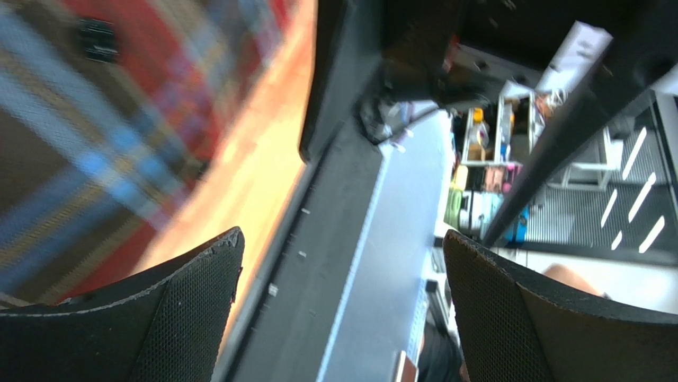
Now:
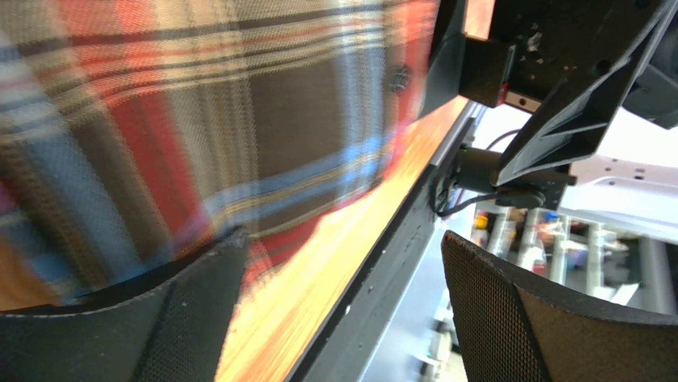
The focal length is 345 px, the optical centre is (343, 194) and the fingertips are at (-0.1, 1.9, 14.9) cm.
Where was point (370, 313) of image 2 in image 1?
[315, 276]
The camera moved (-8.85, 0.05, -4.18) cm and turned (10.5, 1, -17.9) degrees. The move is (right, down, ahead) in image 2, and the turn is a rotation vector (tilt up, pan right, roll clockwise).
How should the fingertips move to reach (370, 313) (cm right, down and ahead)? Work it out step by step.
In image 1: (315, 276)
Lens distortion: small
Without the rotation = (315, 276) rotated by (-10.5, -1, 17.9) degrees = (272, 331)
Parallax in x = 272 − 370 = -98 px
Pixels from centre = 272 − 343 = -71 px
Depth = (focal length × move right − pixels from centre × move ahead) / parallax = (345 × (-8.85) − (-71) × (-4.18)) / (-98) = (-3053.25 − 296.78) / (-98) = -3350.03 / (-98) = 34.2 cm
Right of the camera = (x − centre x) × depth / focal length = (370 − 343) × 34.2 / 345 = 2.7 cm
Down from the camera = (y − centre y) × depth / focal length = (313 − 194) × 34.2 / 345 = 11.8 cm
From the fingertips = (right, down, depth) − fingertips = (2.7, 11.8, 34.2) − (-0.1, 1.9, 14.9) = (2.8, 9.9, 19.3) cm
Would closing now pinch that exact spot? no
